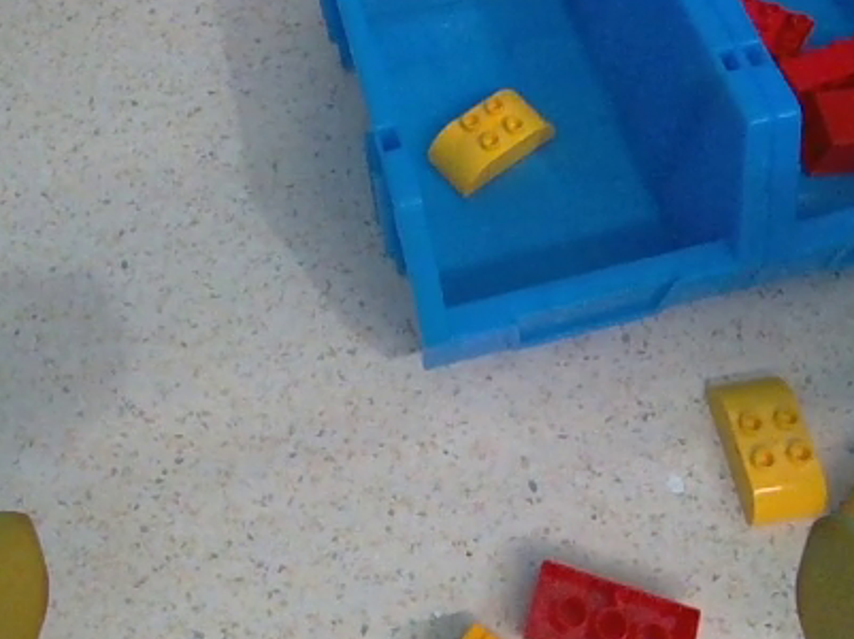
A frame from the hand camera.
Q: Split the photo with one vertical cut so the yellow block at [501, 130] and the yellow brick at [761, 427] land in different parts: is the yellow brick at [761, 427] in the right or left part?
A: Right
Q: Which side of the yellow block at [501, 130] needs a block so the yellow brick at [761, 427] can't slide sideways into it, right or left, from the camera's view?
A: Right
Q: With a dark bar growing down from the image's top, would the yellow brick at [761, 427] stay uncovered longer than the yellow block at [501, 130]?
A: Yes
